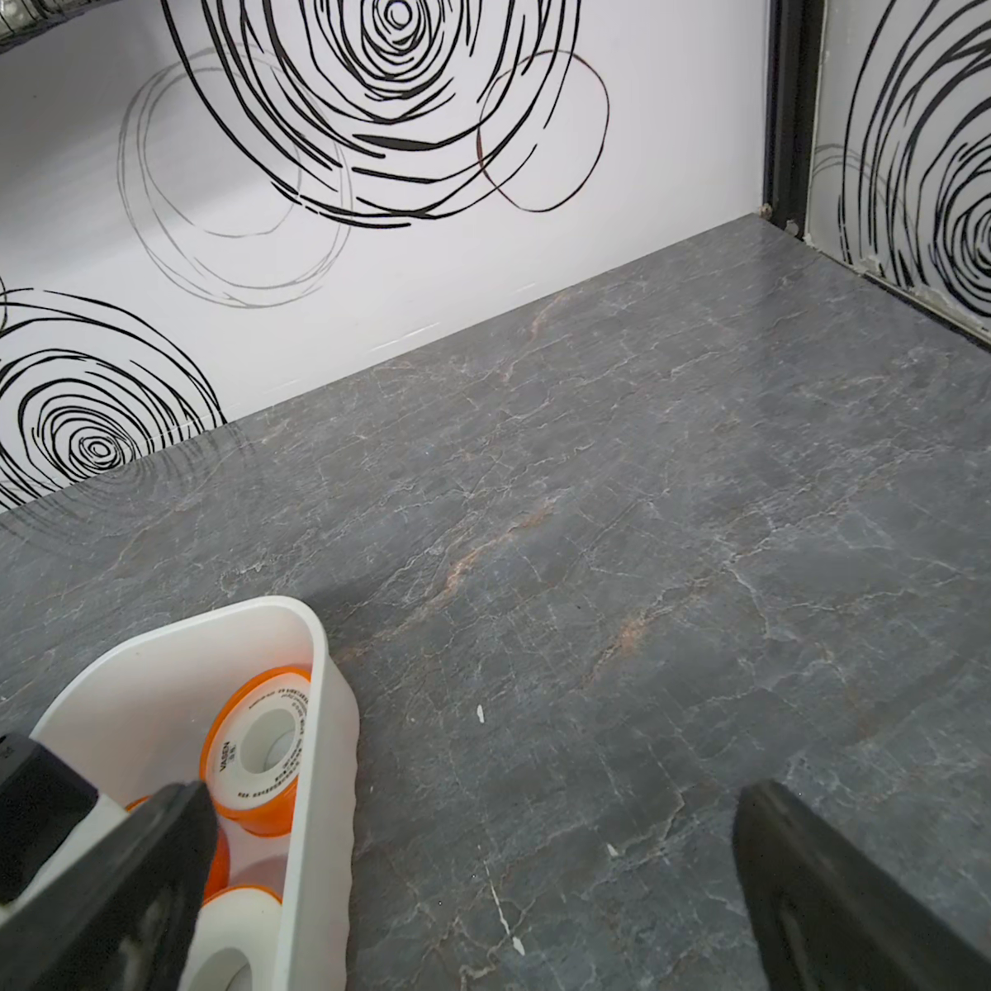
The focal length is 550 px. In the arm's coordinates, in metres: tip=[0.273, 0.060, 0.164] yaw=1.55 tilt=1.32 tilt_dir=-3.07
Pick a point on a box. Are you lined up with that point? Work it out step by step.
Box: pixel (329, 773)
Where the gripper would land, going straight down: (632, 990)
Gap right in the image ~ -0.103 m
Gap up in the image ~ 0.063 m
Image right, in the arm's axes = (cos(yaw), sin(yaw)) = (cos(1.55), sin(1.55)) = (0.021, 1.000)
Image up, in the arm's axes = (-sin(yaw), cos(yaw)) = (-1.000, 0.021)
Move = gap right * image right + gap up * image up = -0.103 * (0.021, 1.000) + 0.063 * (-1.000, 0.021) = (-0.065, -0.102) m
New position = tip + move = (0.273, 0.060) + (-0.065, -0.102) = (0.208, -0.042) m
Length of the move = sqrt((-0.065)**2 + (-0.102)**2) = 0.121 m
Lined up (within 0.02 m)? 0.121 >= 0.02, so no
